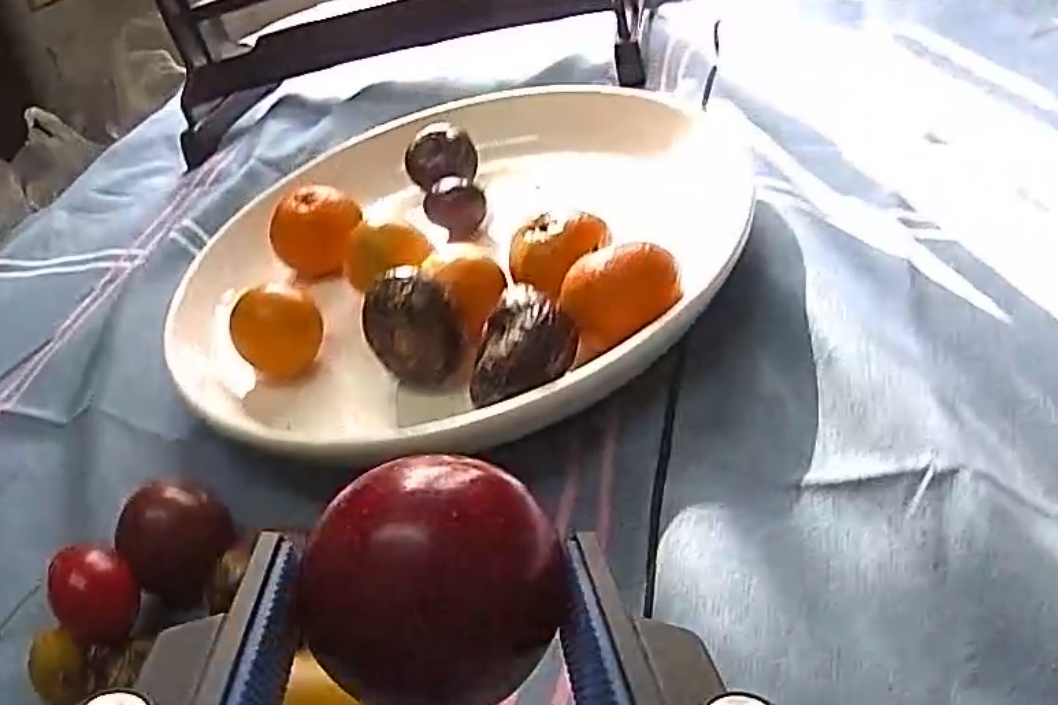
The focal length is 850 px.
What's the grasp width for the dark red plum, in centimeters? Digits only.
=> 3.8
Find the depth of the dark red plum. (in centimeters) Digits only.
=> 10.7
